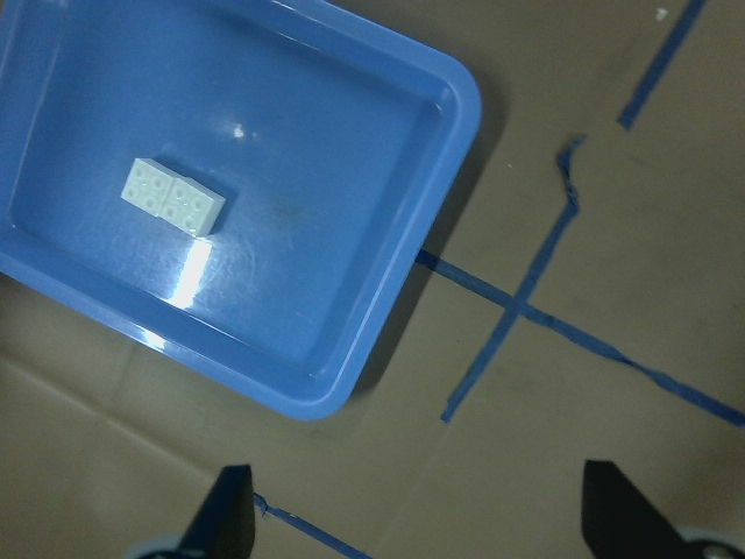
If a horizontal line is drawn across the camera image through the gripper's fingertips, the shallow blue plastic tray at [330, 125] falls above it.
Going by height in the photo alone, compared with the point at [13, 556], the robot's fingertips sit higher.
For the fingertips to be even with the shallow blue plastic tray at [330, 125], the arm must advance 23.4 centimetres.
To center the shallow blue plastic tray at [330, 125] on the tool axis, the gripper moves 4.4 centimetres left and 14.0 centimetres up.
